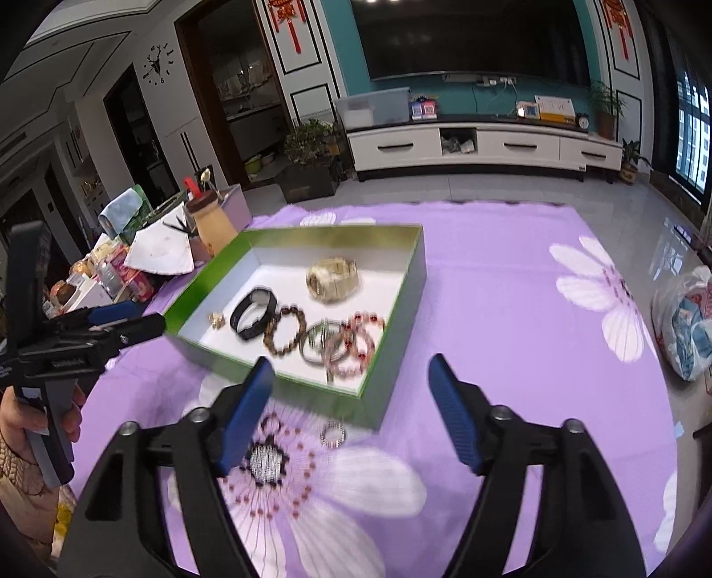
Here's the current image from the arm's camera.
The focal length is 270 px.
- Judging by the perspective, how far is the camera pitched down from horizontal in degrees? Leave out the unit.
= 41
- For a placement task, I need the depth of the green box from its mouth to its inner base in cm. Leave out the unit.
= 7
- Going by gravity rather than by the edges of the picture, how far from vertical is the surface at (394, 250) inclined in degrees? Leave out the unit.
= 3
